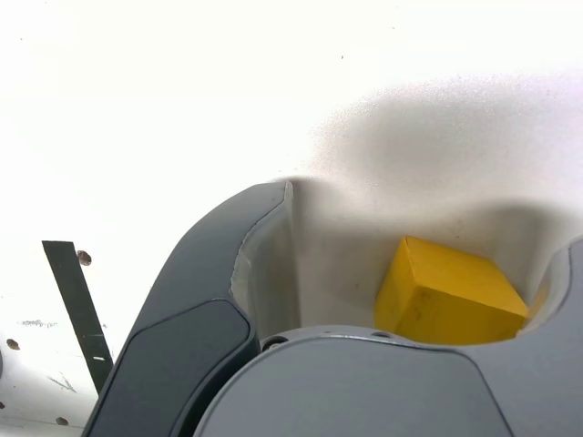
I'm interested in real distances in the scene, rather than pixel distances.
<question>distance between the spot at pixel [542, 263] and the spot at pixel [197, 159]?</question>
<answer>Around 15.5 cm, point to point.</answer>
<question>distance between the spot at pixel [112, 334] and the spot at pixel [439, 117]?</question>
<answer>Around 20.9 cm, point to point.</answer>
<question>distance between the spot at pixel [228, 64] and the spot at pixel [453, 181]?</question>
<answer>Around 10.1 cm, point to point.</answer>
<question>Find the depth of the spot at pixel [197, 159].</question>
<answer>Maybe 15.9 cm.</answer>
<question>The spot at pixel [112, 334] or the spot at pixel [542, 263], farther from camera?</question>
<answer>The spot at pixel [112, 334] is further away.</answer>
